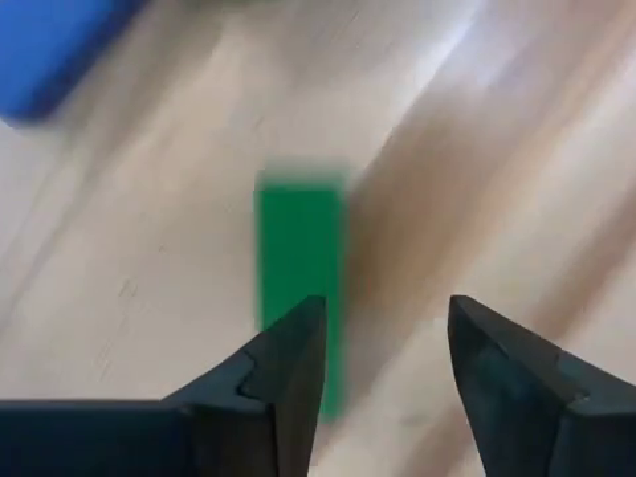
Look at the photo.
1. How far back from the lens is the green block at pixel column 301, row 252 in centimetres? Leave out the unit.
12.1
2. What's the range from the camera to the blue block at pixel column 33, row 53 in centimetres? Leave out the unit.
11.5
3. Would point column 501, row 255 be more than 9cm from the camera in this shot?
Yes.
